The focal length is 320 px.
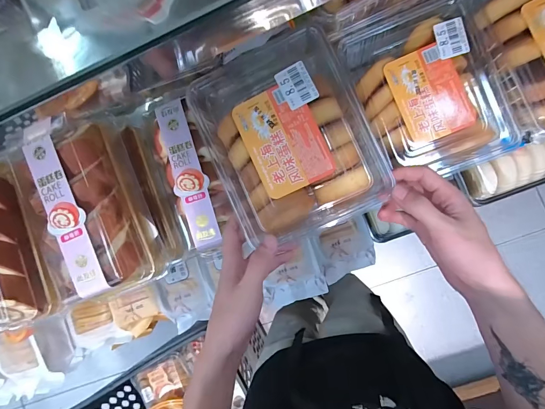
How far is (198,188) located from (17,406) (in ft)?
5.748

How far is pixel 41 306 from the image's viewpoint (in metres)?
0.386

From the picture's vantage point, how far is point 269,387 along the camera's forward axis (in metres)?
0.470

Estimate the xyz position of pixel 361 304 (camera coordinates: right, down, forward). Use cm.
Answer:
(20.0, 22.6, 72.4)

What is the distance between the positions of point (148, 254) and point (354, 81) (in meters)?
0.314

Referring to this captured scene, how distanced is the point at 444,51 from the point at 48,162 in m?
0.441

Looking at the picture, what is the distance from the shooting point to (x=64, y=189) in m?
0.335

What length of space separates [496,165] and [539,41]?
0.193 metres

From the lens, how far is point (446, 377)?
1.173 meters

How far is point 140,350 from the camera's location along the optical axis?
1464mm

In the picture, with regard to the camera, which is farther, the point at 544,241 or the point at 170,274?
the point at 544,241

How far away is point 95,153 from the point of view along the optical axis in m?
0.363

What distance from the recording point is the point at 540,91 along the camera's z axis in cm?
34.1

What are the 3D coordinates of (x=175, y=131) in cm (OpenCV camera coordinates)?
(-11.9, -8.9, 39.1)

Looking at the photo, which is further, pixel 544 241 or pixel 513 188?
pixel 544 241

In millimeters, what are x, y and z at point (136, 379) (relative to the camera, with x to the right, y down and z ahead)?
(-428, 552, 1011)

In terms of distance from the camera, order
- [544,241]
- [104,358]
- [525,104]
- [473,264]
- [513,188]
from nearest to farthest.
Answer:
1. [473,264]
2. [525,104]
3. [513,188]
4. [544,241]
5. [104,358]

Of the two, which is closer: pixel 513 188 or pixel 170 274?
pixel 513 188

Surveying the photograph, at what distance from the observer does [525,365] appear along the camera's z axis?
276mm

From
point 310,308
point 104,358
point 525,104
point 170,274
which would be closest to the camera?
point 525,104

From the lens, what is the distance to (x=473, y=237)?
265 mm

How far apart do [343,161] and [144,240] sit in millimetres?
244

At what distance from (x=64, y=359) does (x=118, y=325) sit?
0.128 metres
